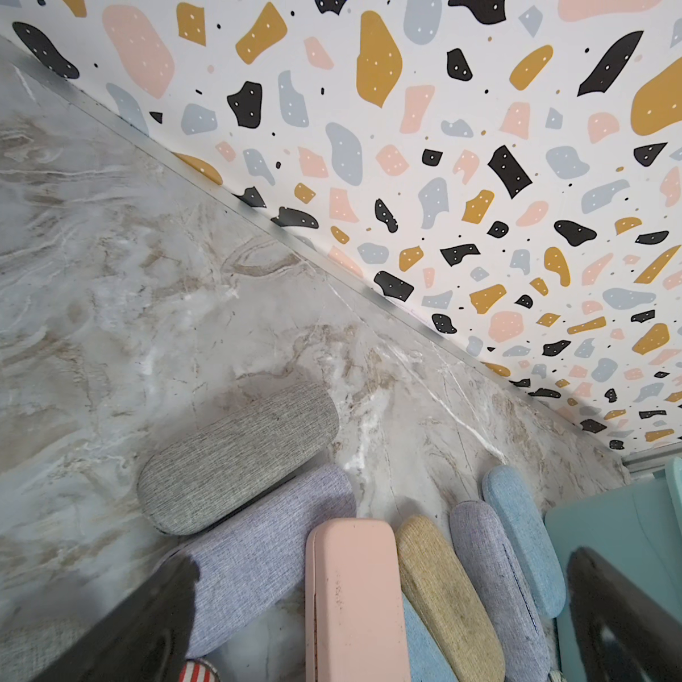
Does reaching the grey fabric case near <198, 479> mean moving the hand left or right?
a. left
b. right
a.
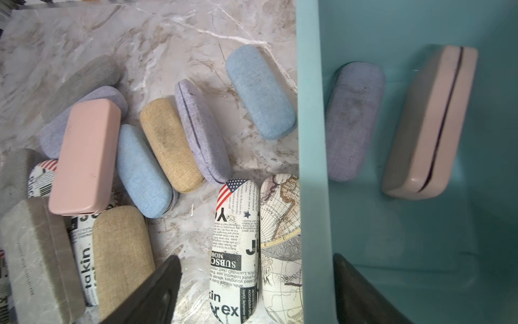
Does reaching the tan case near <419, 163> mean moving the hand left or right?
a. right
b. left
a.
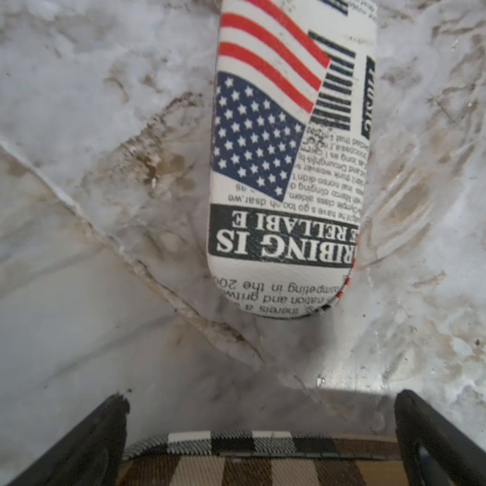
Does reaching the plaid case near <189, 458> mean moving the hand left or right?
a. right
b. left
b.
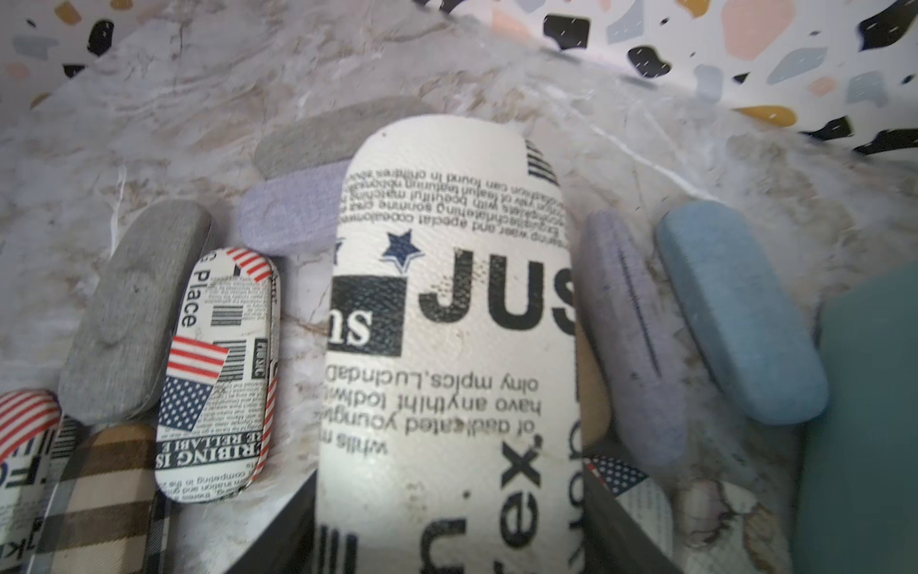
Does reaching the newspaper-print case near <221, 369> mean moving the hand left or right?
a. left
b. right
a.
